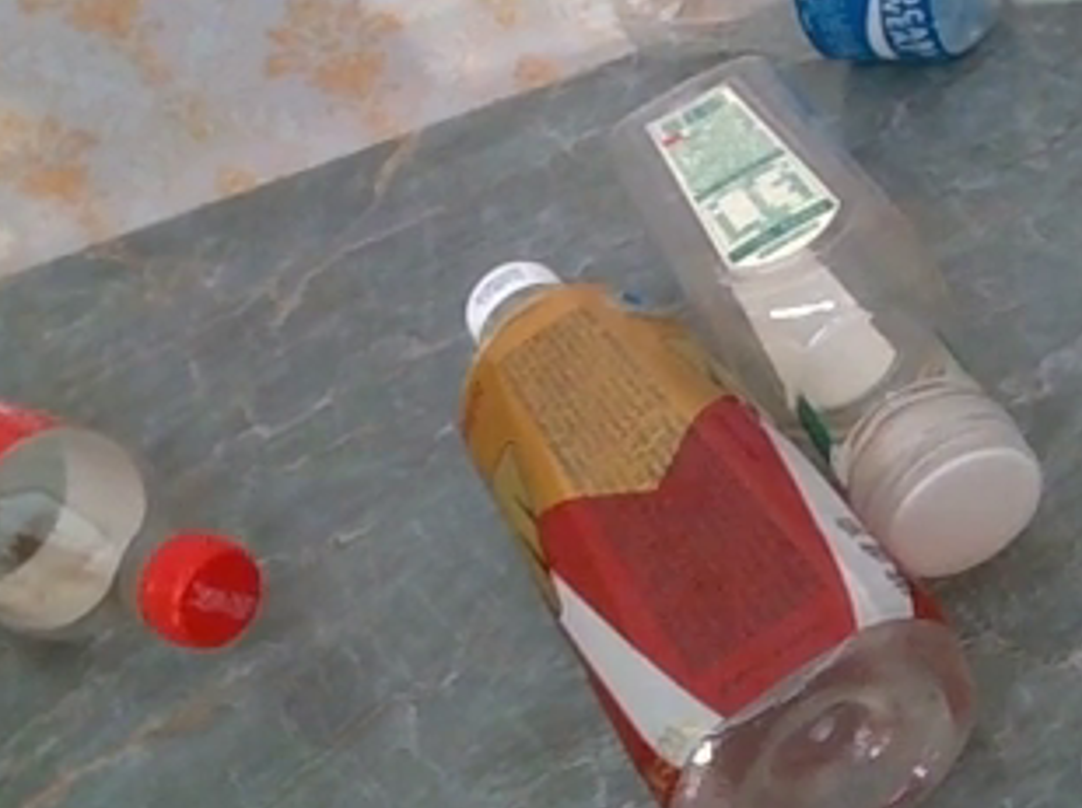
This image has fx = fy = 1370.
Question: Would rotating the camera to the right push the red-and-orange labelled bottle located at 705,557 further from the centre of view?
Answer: no

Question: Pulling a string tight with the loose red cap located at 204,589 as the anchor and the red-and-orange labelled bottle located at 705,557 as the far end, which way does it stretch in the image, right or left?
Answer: right

